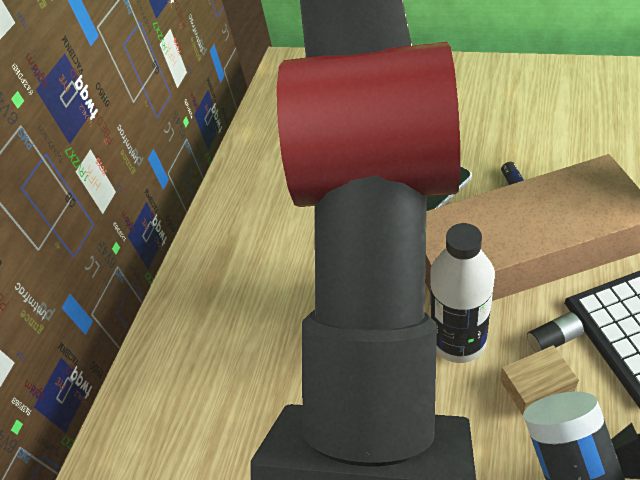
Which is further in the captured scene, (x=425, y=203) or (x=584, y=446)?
(x=584, y=446)

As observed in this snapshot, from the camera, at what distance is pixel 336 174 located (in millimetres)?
209

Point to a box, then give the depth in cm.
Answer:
(547,224), 67.1 cm

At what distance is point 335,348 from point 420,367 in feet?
0.10

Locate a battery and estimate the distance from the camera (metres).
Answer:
(555, 332), 0.629 metres

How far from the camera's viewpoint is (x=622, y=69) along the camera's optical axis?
0.89 metres

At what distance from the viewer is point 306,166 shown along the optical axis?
0.21 meters

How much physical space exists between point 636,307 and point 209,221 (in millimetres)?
518

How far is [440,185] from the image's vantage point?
0.700 ft

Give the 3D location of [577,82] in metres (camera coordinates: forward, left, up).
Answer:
(0.890, -0.368, 0.225)

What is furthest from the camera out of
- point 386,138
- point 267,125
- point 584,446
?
point 267,125

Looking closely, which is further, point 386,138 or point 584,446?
point 584,446

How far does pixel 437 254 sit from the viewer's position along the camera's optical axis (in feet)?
2.19

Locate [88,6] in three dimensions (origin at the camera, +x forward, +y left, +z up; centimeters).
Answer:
(71.0, 26.4, 26.6)

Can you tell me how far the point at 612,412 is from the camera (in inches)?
23.48

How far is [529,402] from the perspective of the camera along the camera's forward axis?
58.6 centimetres

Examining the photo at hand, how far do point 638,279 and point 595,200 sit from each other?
9.5 cm

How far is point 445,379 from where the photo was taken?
2.107 feet

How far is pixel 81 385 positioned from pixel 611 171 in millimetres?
681
